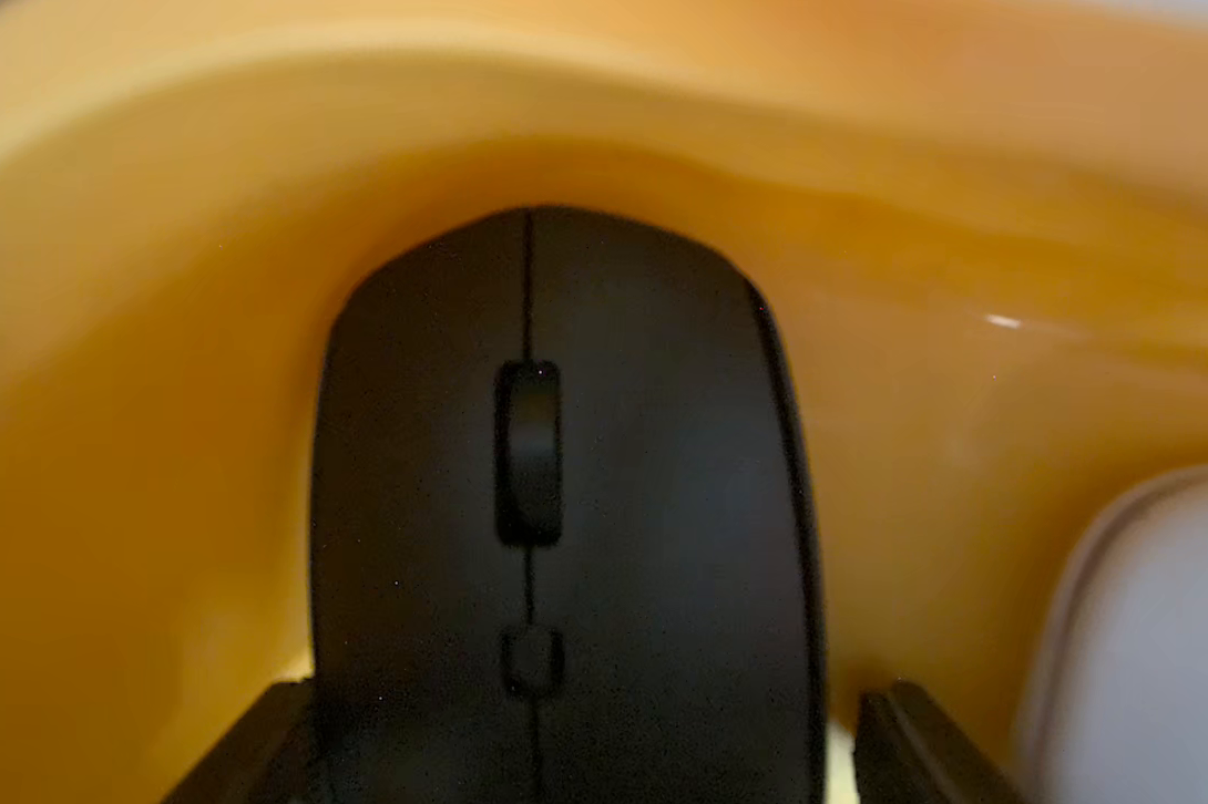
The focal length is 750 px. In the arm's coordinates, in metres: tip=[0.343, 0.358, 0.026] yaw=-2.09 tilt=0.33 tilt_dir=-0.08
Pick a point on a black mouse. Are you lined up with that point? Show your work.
Black mouse: pixel (573, 700)
Going straight down, the gripper lands at: (615, 729)
Offset right in the image ~ -0.003 m
Offset up in the image ~ 0.013 m
Image right, in the arm's axes = (cos(yaw), sin(yaw)) = (cos(-2.09), sin(-2.09)) = (-0.496, -0.868)
Image up, in the arm's axes = (-sin(yaw), cos(yaw)) = (0.868, -0.496)
Move = offset right * image right + offset up * image up = -0.003 * (-0.496, -0.868) + 0.013 * (0.868, -0.496) = (0.013, -0.004) m
New position = tip + move = (0.343, 0.358) + (0.013, -0.004) = (0.356, 0.354) m
Distance to move = sqrt(0.013**2 + (-0.004)**2) = 0.014 m
Lined up (within 0.02 m)? 0.014 < 0.02, so yes
